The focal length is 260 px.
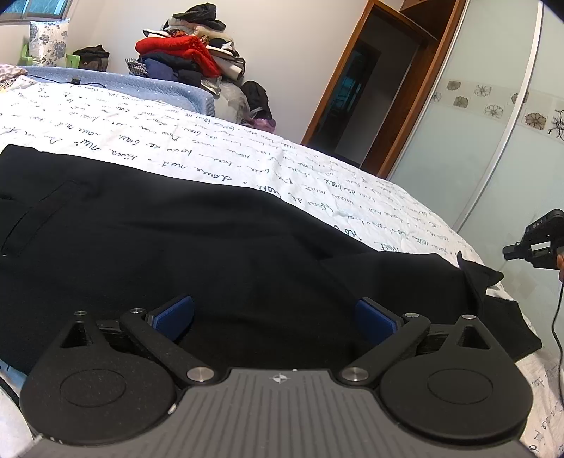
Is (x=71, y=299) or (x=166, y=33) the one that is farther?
(x=166, y=33)

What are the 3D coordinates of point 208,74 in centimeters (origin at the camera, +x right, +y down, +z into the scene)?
(-52.9, -120.9, 164.1)

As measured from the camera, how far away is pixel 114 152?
0.26 m

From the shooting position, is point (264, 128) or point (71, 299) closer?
point (71, 299)

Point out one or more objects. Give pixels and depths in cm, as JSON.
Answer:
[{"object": "bed", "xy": [176, 141], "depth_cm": 36.6}, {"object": "black pants", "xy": [212, 247], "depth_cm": 19.8}, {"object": "sliding wardrobe door", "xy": [476, 176], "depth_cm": 86.1}]

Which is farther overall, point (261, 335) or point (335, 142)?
point (335, 142)

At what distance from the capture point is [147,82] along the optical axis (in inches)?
34.58

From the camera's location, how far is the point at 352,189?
517mm

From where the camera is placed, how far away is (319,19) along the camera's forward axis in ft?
5.88

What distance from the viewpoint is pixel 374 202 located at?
50.2 cm

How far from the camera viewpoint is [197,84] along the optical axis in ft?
5.12

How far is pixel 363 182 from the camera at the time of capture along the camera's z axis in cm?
60.4

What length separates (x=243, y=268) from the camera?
0.633 feet

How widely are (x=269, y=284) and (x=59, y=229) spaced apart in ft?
0.53

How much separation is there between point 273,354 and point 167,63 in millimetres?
1923

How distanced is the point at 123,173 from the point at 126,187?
21 mm

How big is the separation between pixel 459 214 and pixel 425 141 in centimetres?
56.4

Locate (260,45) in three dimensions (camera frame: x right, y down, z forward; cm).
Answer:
(-16.7, -171.4, 190.3)
